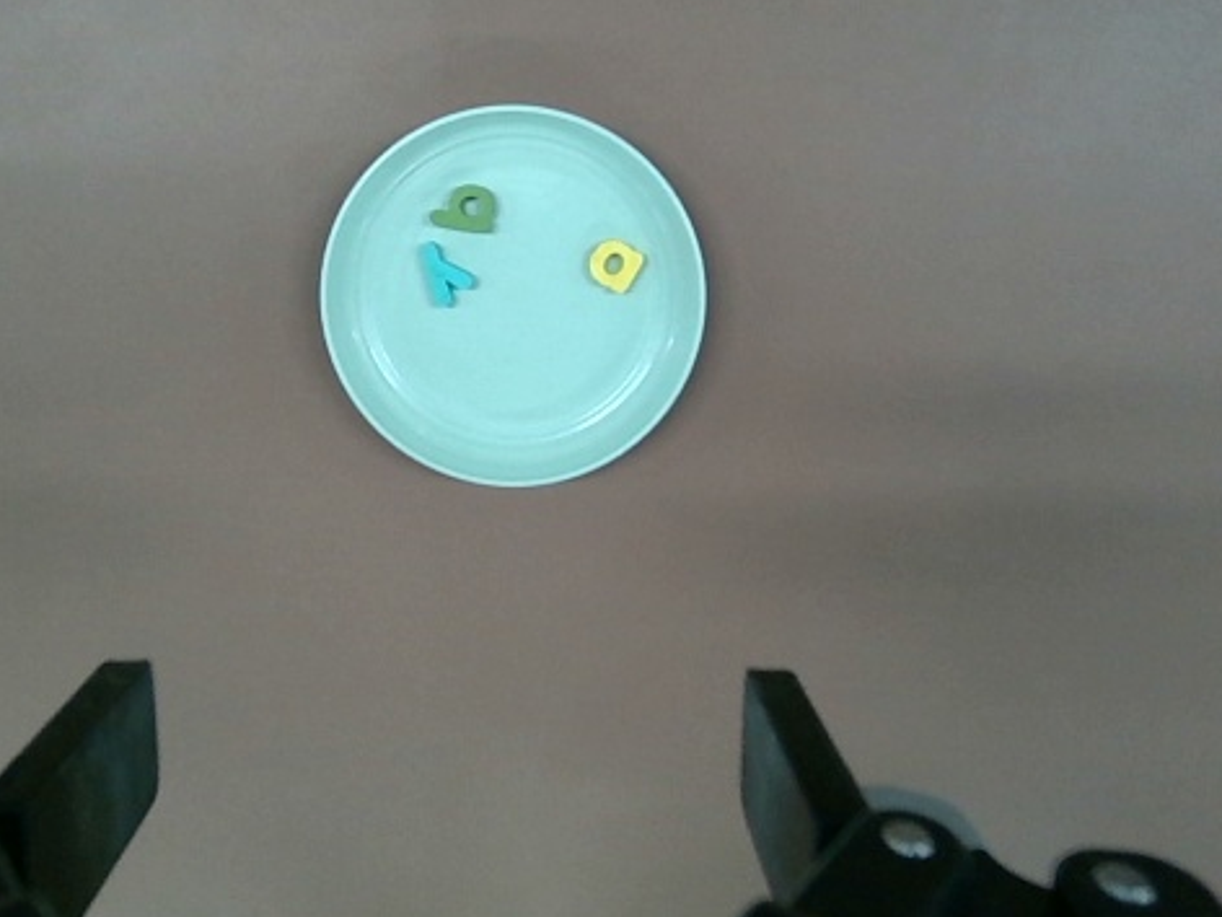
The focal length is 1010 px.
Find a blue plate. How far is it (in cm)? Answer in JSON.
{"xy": [532, 379], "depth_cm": 54.4}
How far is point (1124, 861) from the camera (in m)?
0.098
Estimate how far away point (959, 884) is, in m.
0.098
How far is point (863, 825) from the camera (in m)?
0.108
